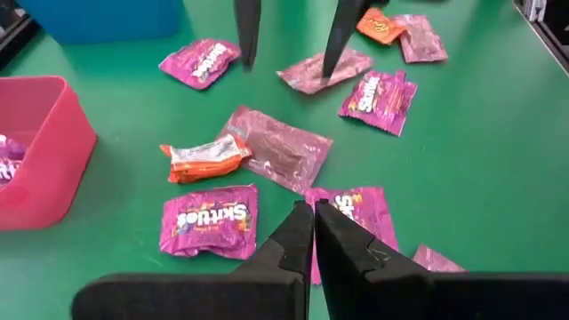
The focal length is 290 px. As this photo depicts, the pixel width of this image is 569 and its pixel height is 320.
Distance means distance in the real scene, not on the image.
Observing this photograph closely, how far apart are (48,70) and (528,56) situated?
62.5 centimetres

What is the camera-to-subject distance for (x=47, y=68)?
0.367 metres

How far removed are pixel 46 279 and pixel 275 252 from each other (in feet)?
0.831

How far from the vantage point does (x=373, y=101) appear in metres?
0.314

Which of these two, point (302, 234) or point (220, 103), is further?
point (220, 103)

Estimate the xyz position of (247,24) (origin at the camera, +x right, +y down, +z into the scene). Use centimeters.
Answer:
(-1.9, -6.8, 14.0)

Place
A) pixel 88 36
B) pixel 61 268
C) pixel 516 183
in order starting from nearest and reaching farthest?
pixel 61 268 → pixel 516 183 → pixel 88 36

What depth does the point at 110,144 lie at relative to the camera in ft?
0.975

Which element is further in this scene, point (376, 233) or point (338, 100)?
point (338, 100)

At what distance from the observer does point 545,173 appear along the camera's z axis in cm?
27.4

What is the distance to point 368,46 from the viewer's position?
38.6 cm

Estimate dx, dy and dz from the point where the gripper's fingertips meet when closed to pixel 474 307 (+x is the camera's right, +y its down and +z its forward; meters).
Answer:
(0.013, -0.001, -0.074)

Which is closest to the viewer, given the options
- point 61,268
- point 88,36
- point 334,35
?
point 334,35

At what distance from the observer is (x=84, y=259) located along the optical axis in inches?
9.13

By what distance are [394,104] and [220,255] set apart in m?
0.234

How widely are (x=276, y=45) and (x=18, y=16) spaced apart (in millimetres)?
380

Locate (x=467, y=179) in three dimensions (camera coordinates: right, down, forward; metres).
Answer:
(0.171, 0.016, 0.271)

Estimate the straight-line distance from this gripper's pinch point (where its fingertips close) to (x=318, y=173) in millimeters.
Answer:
167

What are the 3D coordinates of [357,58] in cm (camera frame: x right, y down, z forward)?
(9.0, -13.3, 36.5)

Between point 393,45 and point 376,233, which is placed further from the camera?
point 393,45

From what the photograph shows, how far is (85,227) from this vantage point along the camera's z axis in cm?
24.7

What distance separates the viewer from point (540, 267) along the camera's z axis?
0.226 m

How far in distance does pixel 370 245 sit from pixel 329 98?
280 millimetres

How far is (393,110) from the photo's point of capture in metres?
0.308

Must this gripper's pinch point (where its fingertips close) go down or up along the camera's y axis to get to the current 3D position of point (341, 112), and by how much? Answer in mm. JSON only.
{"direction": "up", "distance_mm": 74}

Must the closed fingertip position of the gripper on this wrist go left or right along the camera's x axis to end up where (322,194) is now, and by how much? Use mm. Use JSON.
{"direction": "right", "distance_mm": 22}

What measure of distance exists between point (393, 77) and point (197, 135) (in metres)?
0.235
